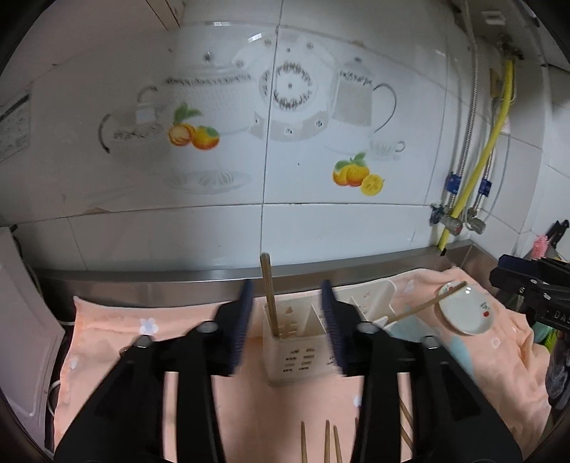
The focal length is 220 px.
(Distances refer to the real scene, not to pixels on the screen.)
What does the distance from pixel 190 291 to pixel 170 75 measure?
0.31m

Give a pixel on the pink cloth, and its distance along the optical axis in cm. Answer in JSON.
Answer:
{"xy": [114, 321], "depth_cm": 28.0}

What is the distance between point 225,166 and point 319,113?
5.54 inches

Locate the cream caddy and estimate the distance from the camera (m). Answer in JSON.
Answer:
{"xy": [303, 360], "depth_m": 0.240}

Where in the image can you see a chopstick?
[269,296]

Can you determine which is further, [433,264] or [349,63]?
[433,264]

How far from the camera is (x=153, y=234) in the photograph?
0.28 metres

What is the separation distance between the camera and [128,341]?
0.28 m

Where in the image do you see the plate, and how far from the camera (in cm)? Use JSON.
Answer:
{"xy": [467, 313], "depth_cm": 38.5}

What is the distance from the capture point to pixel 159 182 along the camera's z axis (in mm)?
247

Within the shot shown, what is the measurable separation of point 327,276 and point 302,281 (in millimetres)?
45

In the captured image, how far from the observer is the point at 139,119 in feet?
0.66

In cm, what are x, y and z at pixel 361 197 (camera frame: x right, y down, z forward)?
(12.1, -5.3, 34.1)

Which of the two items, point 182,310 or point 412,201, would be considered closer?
point 182,310

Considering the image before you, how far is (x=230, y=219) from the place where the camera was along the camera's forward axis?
302 mm

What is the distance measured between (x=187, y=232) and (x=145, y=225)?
6.5 centimetres

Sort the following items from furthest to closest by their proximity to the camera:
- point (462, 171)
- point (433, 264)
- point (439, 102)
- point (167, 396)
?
point (433, 264) > point (462, 171) > point (439, 102) > point (167, 396)

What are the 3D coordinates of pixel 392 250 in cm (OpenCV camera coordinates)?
(22.4, 4.2, 42.6)

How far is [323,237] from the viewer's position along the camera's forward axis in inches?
14.17

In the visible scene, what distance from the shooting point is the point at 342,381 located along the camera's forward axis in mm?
283

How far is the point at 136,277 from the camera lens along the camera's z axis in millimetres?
286
